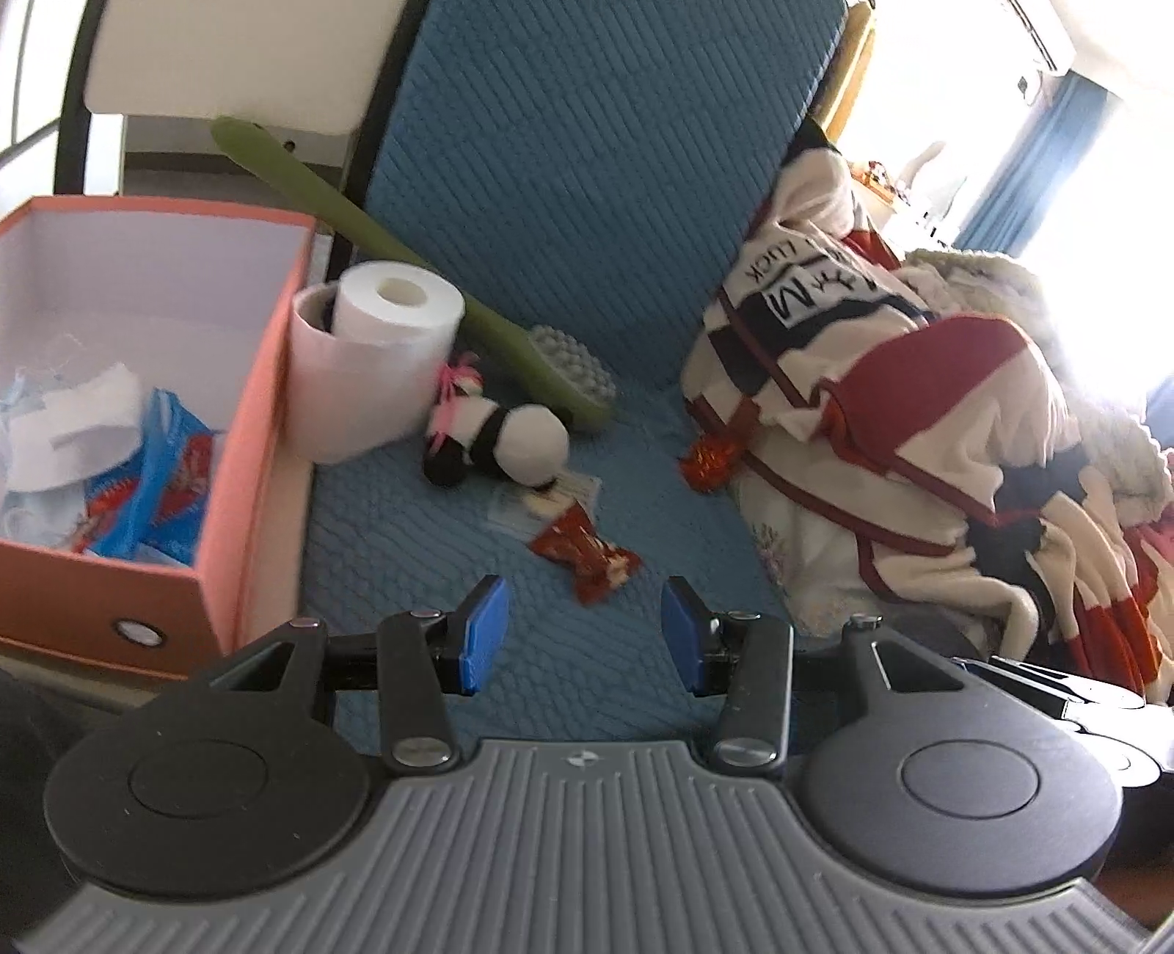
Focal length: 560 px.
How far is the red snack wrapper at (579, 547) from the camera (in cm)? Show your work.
Physical size ≈ 6.6 cm
Edges: (554, 521), (617, 588)
Size in the image = sqrt((617 - 554)^2 + (588 - 521)^2) = 92 px
Depth = focal length * physical size / size in the image = 560 * 6.6 / 92 = 40.2 cm
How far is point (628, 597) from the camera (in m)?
0.391
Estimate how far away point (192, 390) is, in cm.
33.9
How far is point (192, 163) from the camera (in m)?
1.362
